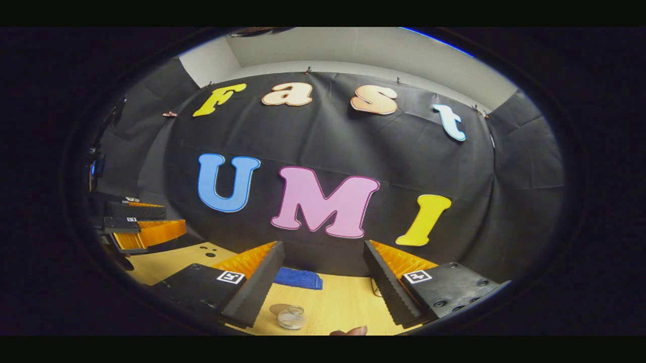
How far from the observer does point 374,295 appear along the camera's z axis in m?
0.53

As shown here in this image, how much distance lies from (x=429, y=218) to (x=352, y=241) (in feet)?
1.20

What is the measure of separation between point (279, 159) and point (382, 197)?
419 mm

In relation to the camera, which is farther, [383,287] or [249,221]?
[249,221]

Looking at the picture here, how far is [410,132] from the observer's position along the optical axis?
47.7cm

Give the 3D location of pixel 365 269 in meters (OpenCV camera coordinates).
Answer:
(0.201, 0.414, 0.627)

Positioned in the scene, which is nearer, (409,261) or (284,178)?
(409,261)

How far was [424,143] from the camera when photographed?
47.6 cm

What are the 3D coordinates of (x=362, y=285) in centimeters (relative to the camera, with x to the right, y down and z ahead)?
(20.3, 54.1, 62.6)

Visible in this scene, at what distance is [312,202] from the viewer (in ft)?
1.82

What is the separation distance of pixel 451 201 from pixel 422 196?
0.650 feet

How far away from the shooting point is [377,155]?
1.699ft

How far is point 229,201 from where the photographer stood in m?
0.58

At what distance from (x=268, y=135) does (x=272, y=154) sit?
0.10 m

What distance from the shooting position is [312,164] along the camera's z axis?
53.4cm

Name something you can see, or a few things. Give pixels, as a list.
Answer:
- glass teacup [291,318]

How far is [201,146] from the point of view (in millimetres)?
506

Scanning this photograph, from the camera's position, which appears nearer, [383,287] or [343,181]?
[383,287]
